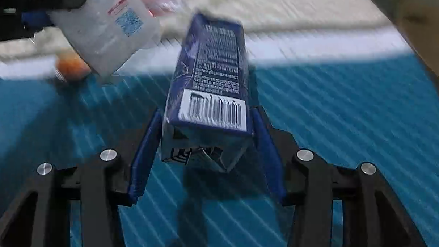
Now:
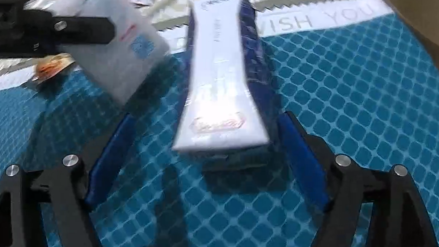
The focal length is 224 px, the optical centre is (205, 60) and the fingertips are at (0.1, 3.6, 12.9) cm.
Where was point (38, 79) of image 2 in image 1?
[63, 75]
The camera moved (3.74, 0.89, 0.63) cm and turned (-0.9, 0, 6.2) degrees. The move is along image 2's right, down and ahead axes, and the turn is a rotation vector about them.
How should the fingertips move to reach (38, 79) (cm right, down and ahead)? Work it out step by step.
In image 1: (63, 75)
Lens distortion: too large to triangulate
Depth ≈ 21.2 cm
Right of the camera ≈ -19.9 cm
Down from the camera ≈ 2.3 cm
Offset = (right, down, depth) - fingertips = (-19.9, 2.3, 21.2) - (0.1, 3.6, 12.9) = (-20.0, -1.3, 8.3) cm
Is that point where the fingertips would close? no
